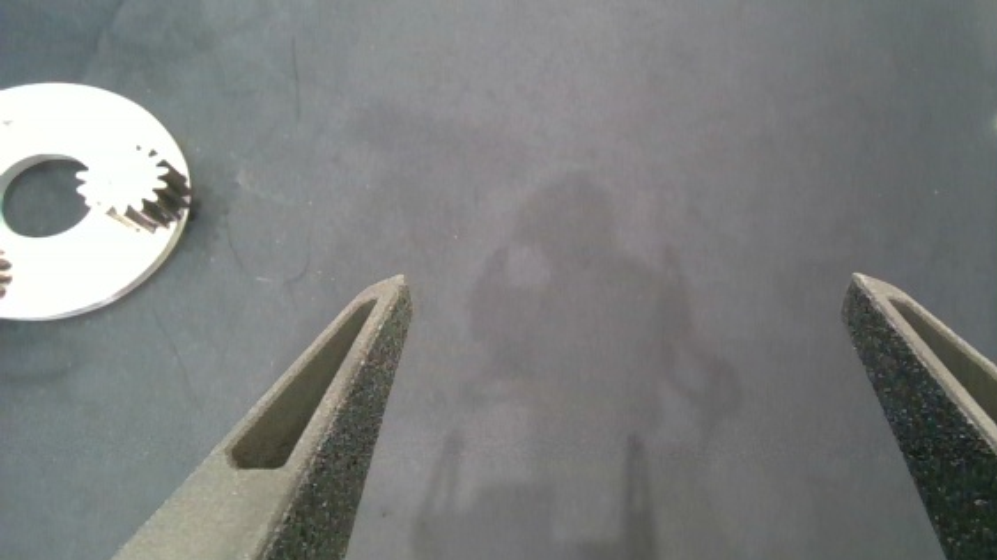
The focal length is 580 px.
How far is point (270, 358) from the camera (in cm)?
31.5
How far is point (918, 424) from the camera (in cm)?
9.8
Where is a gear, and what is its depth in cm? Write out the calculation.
Pixel: (131, 188)
Opposite edges: (119, 220), (148, 151)
Apparent size = √((148 − 119)² + (220 − 151)²) = 75 px
Actual size ≈ 4.0 cm
Depth = focal length × actual size ÷ apparent size = 580 × 4.0 ÷ 75 = 30.9 cm
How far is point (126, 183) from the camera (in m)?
0.294
